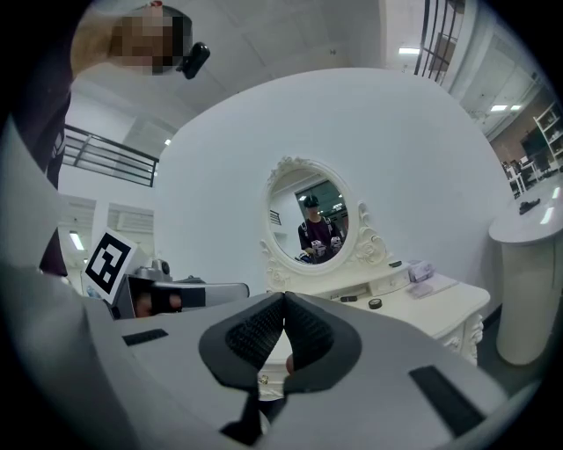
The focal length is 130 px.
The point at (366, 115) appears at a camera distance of 25.2 inches.
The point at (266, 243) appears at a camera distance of 31.0 inches.
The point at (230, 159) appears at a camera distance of 40.2 inches.
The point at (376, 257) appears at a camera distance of 22.3 inches.
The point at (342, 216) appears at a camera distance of 27.4 inches.
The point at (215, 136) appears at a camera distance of 46.4 inches.
